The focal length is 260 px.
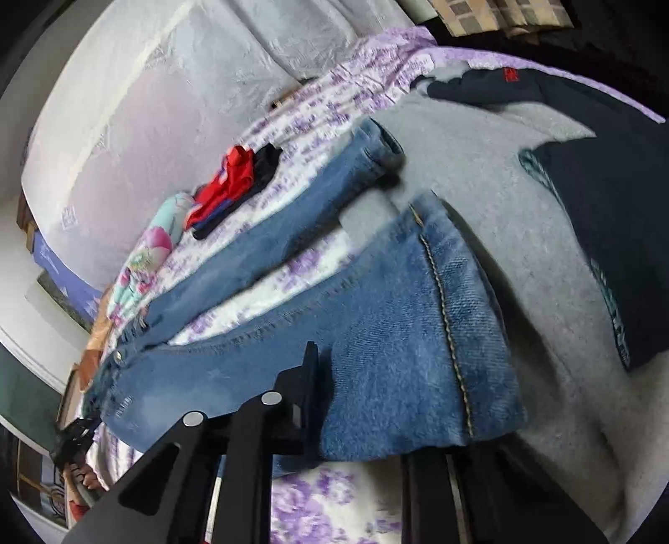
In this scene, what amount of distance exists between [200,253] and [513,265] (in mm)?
554

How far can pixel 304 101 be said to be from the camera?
23.96 inches

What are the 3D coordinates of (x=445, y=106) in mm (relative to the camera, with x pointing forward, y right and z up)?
(194, 109, 178)

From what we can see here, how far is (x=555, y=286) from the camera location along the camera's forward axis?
6.6 cm

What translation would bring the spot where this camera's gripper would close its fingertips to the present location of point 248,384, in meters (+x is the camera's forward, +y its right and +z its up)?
(0.032, -0.061, -0.032)

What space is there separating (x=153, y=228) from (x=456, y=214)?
0.907m

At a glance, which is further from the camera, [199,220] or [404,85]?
[199,220]

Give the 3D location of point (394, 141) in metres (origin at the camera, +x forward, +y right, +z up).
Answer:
(0.178, 0.047, 0.114)

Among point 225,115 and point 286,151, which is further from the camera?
point 225,115

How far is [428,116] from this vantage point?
0.626 feet

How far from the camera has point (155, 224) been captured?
714mm

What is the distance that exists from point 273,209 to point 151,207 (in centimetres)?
88.2

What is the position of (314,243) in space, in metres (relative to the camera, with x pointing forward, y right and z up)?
(0.236, -0.019, 0.038)

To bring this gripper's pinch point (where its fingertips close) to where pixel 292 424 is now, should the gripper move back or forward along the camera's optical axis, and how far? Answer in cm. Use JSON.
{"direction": "back", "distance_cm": 6.0}

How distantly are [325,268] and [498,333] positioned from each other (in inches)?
5.98

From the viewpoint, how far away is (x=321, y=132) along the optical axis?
50.6 centimetres

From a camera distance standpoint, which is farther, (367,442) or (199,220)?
(199,220)

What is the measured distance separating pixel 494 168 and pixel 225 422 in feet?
0.555

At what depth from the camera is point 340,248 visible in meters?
0.206

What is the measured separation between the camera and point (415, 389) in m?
0.073

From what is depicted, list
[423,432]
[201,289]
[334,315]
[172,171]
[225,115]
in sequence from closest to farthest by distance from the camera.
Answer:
[423,432] → [334,315] → [201,289] → [225,115] → [172,171]

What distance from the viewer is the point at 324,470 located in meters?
0.103

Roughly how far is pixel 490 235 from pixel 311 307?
110mm

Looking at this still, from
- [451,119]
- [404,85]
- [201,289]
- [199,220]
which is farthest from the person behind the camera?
[199,220]

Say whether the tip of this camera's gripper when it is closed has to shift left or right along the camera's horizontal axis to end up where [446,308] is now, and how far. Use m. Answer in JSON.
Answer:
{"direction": "right", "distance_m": 0.037}

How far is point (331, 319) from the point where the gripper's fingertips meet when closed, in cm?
2.3

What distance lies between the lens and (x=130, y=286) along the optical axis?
63.1cm
